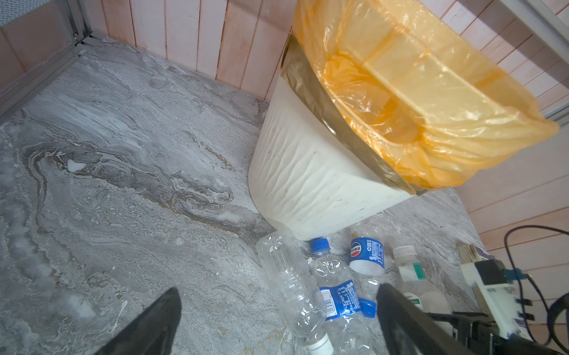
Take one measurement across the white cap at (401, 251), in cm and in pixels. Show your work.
Actual size ~ 5.1 cm
Edges: (393, 253), (415, 249)
Size in the image = sqrt((415 - 393)**2 + (253 - 249)**2) = 22 px
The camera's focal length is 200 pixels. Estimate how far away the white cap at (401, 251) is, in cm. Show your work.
Distance from the camera = focal length * actual size / size in the image = 200 * 5.1 / 22 = 46.4 cm
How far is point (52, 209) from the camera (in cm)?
25.3
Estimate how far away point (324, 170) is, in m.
0.21
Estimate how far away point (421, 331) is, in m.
0.07
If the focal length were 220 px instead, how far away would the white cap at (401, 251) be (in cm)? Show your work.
Distance from the camera = focal length * actual size / size in the image = 220 * 5.1 / 22 = 51.0 cm
